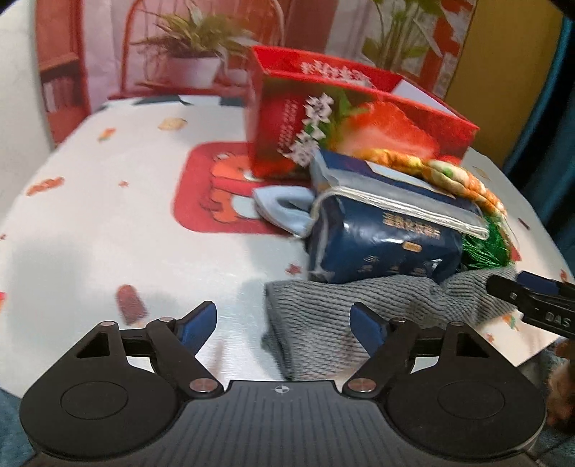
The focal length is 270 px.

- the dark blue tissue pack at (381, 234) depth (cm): 17.5
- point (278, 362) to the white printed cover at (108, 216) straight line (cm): 22.5
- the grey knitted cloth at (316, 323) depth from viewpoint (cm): 17.0
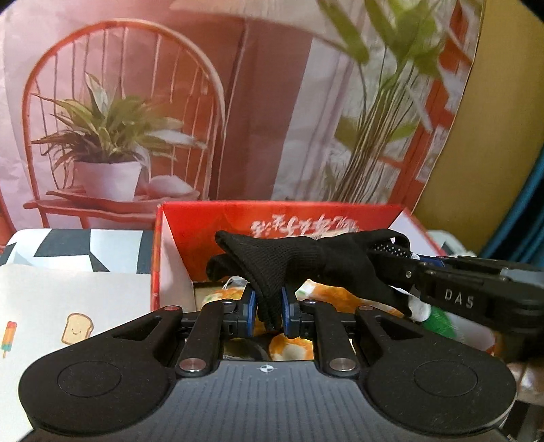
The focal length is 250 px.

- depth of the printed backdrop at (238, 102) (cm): 36.1
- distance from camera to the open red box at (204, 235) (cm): 24.9
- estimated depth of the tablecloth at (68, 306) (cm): 23.8
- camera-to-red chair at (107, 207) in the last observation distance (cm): 43.9
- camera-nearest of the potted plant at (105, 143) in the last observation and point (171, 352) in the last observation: point (171, 352) in the last observation
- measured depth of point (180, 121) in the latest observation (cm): 36.5
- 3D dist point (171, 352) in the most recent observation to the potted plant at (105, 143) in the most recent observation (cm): 41.8
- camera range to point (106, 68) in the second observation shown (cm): 27.4
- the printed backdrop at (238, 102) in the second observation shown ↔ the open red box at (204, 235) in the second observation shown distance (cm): 23.4
